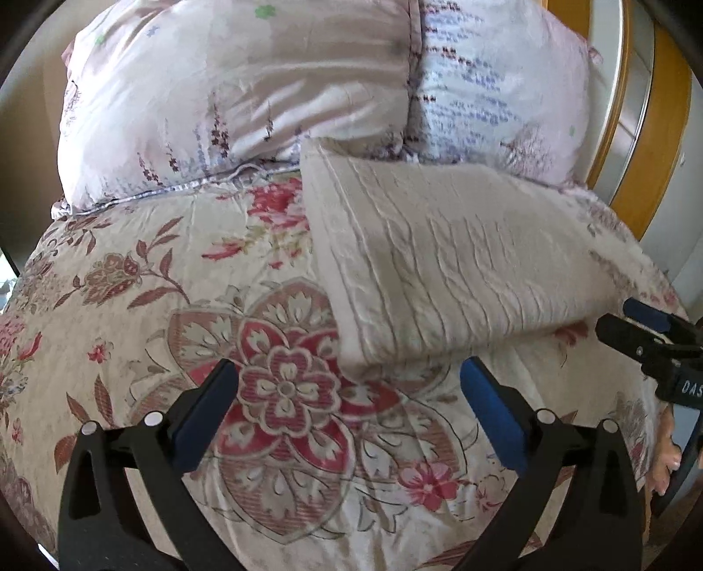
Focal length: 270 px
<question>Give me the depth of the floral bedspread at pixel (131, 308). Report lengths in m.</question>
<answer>0.155 m</answer>
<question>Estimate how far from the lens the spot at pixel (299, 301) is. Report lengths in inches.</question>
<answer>6.8 in</answer>
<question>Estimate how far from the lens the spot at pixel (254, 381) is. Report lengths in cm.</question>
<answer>13.4 cm</answer>
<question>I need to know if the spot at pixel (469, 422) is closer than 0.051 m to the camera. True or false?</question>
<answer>false</answer>
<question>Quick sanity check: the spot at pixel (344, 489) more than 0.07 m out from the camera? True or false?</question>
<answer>true</answer>
